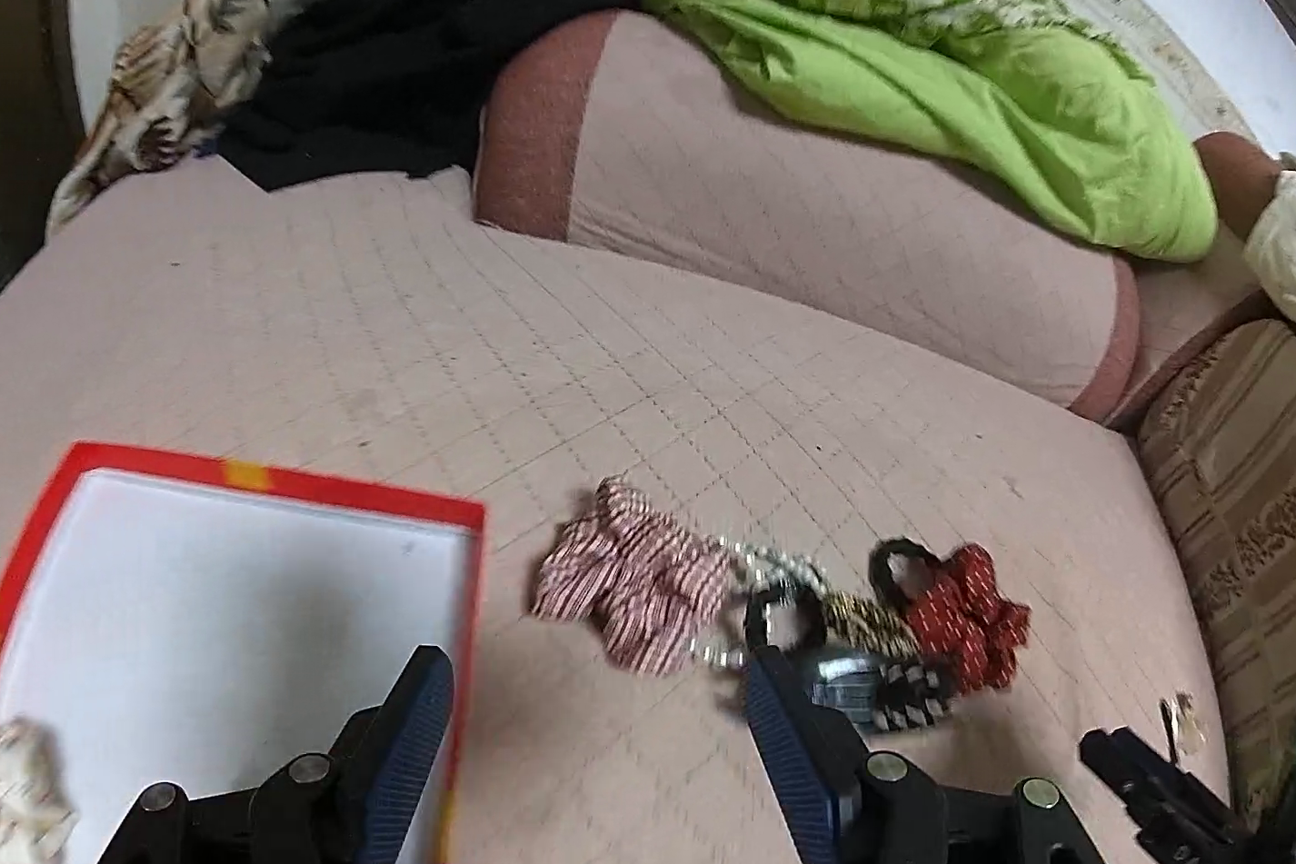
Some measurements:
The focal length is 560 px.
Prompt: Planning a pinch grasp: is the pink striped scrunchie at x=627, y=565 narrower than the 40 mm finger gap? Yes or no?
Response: No

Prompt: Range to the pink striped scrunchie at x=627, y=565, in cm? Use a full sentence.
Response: Along the camera's viewing axis, the pink striped scrunchie at x=627, y=565 is 24.7 cm out.

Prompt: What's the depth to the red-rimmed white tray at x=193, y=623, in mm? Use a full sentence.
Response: The red-rimmed white tray at x=193, y=623 sits 206 mm from the camera.

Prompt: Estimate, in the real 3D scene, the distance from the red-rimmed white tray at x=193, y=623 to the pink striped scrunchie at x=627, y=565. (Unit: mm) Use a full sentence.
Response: A string stretched from the red-rimmed white tray at x=193, y=623 to the pink striped scrunchie at x=627, y=565 would measure 207 mm.

